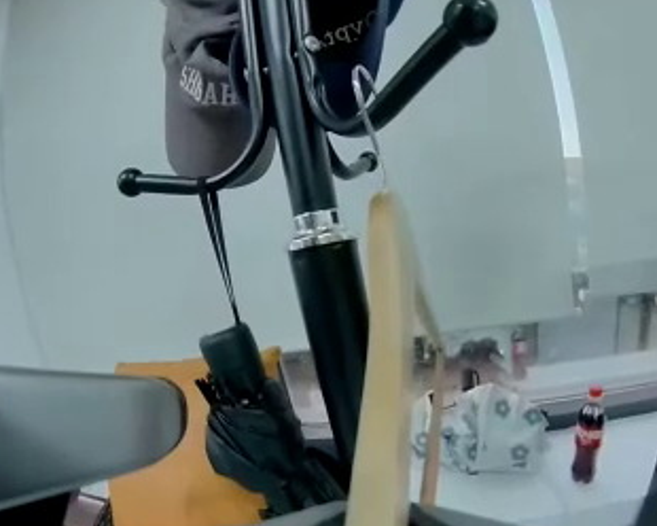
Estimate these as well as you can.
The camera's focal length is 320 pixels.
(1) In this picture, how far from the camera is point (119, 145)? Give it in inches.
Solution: 32.9 in.
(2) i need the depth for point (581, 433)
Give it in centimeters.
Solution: 46.8 cm.
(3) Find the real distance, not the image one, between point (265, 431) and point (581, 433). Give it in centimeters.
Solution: 65.5 cm.
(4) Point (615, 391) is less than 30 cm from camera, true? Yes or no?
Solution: No.
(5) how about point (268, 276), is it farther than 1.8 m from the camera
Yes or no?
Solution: No.
